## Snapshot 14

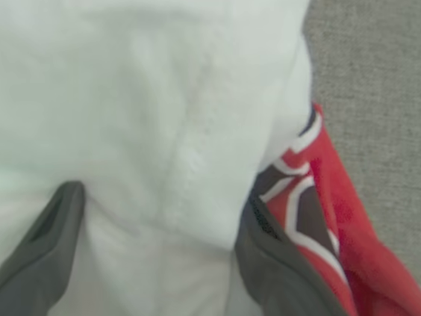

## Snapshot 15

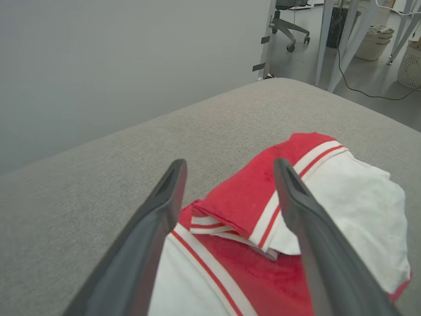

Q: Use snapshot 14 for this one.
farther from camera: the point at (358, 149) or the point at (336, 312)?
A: point at (358, 149)
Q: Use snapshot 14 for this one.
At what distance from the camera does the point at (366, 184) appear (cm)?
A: 12
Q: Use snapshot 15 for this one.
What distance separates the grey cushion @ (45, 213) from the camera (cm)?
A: 24
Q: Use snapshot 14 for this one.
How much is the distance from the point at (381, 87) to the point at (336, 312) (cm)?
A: 8
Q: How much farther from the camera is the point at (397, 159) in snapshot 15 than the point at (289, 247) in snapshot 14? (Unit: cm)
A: 24
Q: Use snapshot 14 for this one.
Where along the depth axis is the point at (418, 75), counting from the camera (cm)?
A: 13
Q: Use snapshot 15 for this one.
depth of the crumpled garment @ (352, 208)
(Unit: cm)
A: 18
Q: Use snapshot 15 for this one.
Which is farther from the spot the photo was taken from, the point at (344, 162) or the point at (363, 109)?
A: point at (363, 109)
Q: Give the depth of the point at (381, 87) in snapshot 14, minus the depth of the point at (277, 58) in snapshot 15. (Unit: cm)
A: -164
